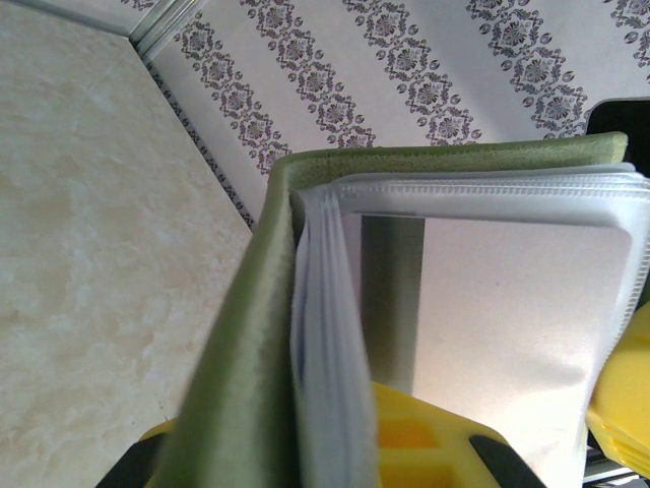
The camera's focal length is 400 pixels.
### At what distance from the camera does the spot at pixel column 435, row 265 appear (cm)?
I'd estimate 8.5 cm.

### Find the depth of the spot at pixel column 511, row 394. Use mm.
That's 93 mm.

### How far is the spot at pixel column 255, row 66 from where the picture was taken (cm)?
66.6 cm.

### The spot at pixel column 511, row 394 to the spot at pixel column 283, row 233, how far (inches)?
Straight line: 2.6 in.

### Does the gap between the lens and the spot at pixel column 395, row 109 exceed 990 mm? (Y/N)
N

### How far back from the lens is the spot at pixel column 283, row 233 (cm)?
It's 7.6 cm away.

